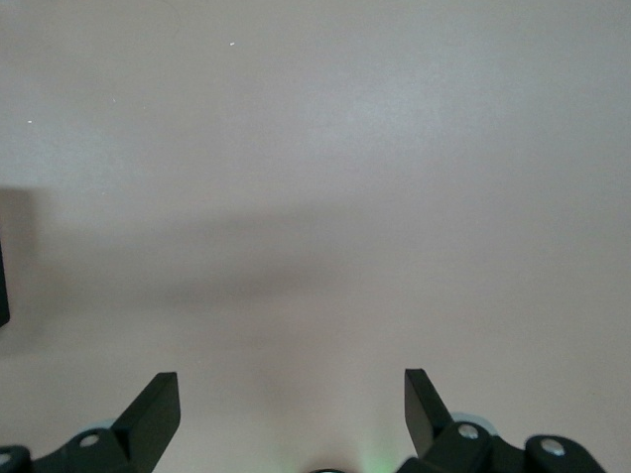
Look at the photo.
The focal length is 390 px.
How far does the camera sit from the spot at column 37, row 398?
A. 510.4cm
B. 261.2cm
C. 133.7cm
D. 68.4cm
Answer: D. 68.4cm
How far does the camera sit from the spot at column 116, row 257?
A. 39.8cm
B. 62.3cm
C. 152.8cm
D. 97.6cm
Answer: B. 62.3cm
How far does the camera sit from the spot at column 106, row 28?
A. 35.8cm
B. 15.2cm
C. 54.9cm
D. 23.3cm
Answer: C. 54.9cm
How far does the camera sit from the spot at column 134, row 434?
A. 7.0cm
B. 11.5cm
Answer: B. 11.5cm
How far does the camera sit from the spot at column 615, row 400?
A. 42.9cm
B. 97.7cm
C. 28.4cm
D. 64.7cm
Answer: D. 64.7cm
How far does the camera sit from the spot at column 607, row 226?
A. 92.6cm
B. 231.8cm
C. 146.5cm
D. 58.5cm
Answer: D. 58.5cm
